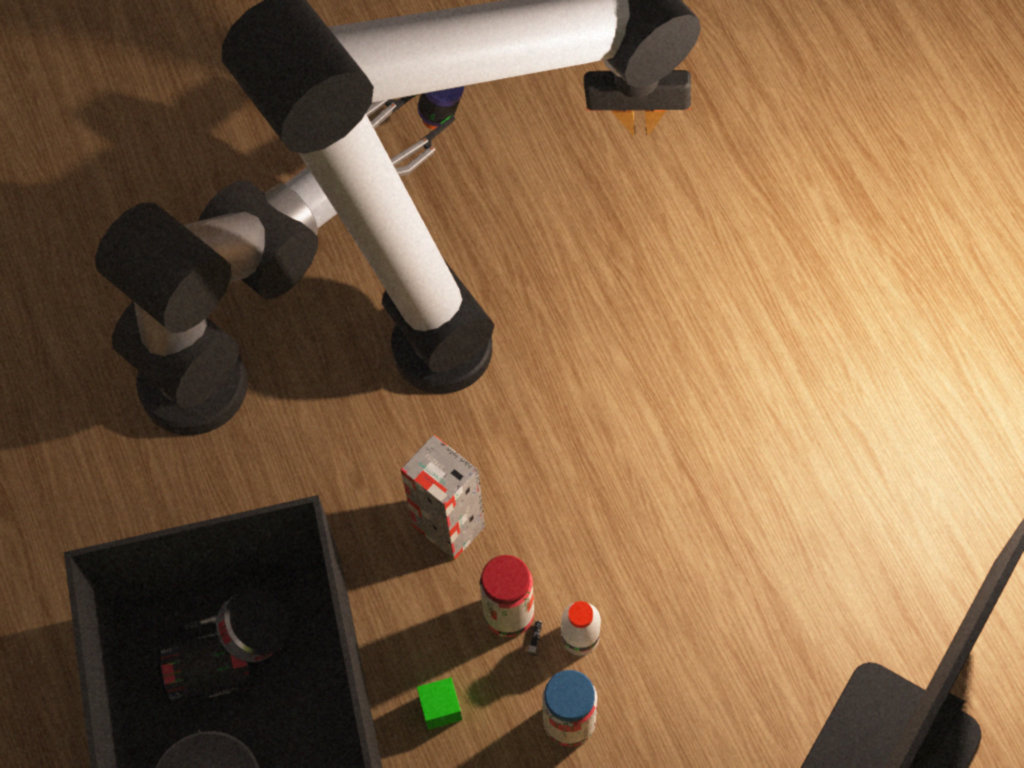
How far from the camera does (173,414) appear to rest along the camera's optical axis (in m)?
2.26

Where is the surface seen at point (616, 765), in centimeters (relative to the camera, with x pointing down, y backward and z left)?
(46.3, -207.8, -12.7)

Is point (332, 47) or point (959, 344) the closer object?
point (332, 47)

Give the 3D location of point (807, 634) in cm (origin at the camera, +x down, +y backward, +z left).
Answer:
(31.3, -214.2, -36.9)

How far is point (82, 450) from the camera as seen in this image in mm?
2277

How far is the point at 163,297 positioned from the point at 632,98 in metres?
0.60

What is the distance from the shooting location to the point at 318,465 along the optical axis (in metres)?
2.26

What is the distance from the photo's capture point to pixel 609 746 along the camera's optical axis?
2.09 metres

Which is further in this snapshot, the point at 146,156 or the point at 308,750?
the point at 146,156

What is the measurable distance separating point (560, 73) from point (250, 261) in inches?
24.00

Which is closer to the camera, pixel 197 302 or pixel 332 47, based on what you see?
pixel 332 47

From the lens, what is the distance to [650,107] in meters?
2.08

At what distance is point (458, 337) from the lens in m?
2.19

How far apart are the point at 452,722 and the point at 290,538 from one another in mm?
301

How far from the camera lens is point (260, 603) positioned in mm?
2073

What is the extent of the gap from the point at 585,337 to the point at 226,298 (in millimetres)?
499

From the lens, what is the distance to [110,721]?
2.00 m
